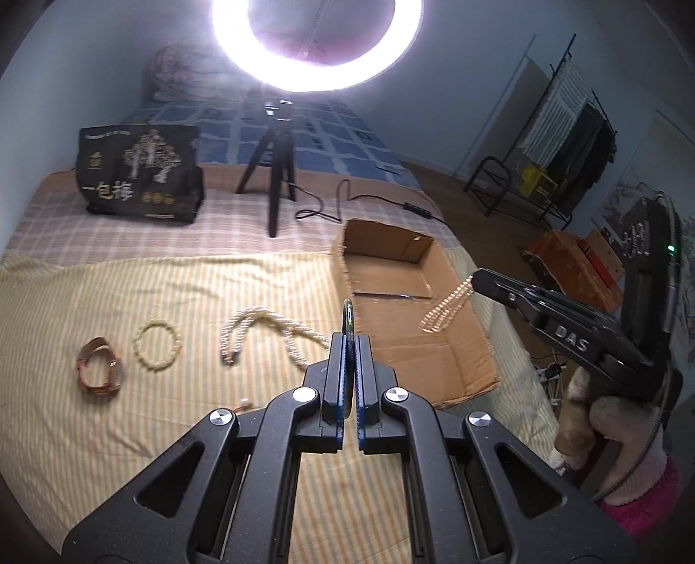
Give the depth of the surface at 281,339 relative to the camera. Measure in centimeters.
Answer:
29.3 cm
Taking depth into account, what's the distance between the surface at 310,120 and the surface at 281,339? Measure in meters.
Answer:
0.913 m
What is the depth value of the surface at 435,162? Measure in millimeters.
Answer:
1973 mm
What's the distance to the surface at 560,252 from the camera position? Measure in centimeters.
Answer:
127.2 cm
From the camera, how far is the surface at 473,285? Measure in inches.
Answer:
7.5 in
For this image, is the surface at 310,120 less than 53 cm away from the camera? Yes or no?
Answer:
No
